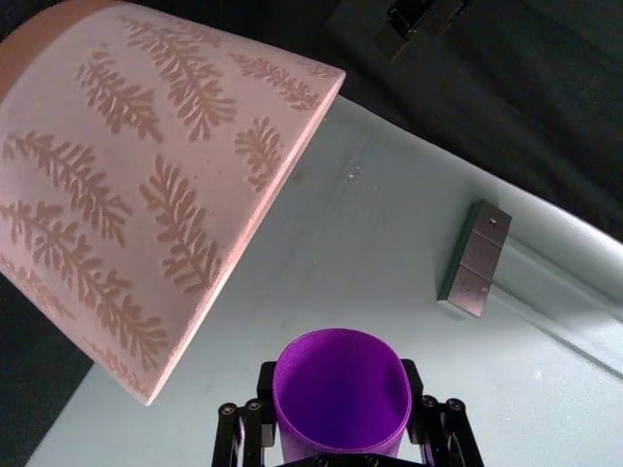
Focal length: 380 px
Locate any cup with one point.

(340, 392)

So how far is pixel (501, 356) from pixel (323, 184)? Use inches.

Estimated: 21.1 in.

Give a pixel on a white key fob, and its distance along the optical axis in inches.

I don't see a white key fob.

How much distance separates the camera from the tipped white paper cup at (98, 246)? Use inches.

I can't spot any tipped white paper cup.

